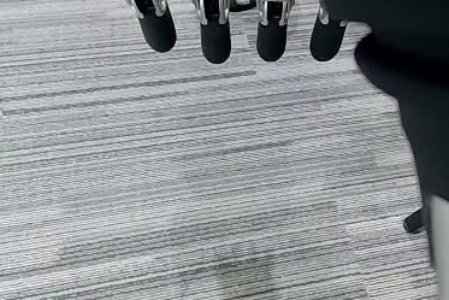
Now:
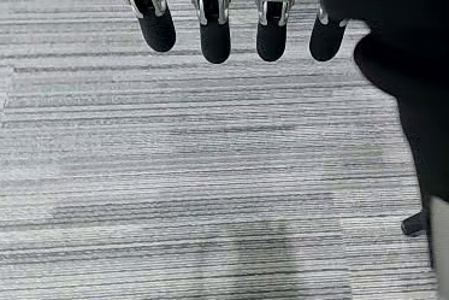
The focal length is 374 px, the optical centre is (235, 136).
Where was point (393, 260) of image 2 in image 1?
[400, 259]
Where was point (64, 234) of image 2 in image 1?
[73, 275]
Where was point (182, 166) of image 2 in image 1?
[187, 192]
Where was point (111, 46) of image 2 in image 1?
[101, 81]
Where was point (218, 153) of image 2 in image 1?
[220, 175]
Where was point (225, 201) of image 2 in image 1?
[234, 221]
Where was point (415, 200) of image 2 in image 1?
[413, 199]
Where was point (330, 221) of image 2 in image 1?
[337, 228]
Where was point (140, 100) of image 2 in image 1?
[136, 131]
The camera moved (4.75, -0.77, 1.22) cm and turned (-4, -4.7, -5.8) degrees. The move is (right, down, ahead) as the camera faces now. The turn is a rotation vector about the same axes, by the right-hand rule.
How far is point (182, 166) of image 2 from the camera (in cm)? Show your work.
In image 1: (187, 192)
Lens distortion: small
Without the rotation = (187, 192) rotated by (4, 4.7, 5.8) degrees = (214, 162)
Disparity in x = 214 − 182 = 32 px
Pixels from centre = 214 − 235 = -21 px
Depth = (focal length × move right − pixels from centre × move ahead) / disparity = (374 × 4.75 − (-21) × 1.22) / 32 = (1776.5 − (-25.62)) / 32 = 1802.12 / 32 = 56.3 cm
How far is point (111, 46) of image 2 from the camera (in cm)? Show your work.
In image 1: (101, 81)
Lens distortion: small
Without the rotation = (101, 81) rotated by (4, 4.7, 5.8) degrees = (140, 44)
Disparity in x = 140 − 111 = 29 px
Pixels from centre = 140 − 235 = -95 px
Depth = (focal length × move right − pixels from centre × move ahead) / disparity = (374 × 4.75 − (-95) × 1.22) / 29 = (1776.5 − (-115.9)) / 29 = 1892.4 / 29 = 65.3 cm
